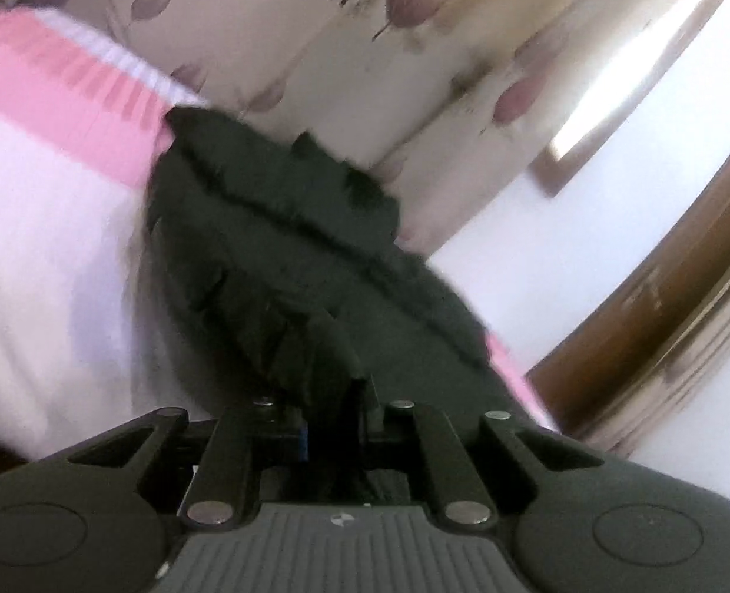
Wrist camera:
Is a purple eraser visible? no
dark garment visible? yes
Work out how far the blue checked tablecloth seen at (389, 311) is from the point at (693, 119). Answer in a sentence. I can't see the blue checked tablecloth here.
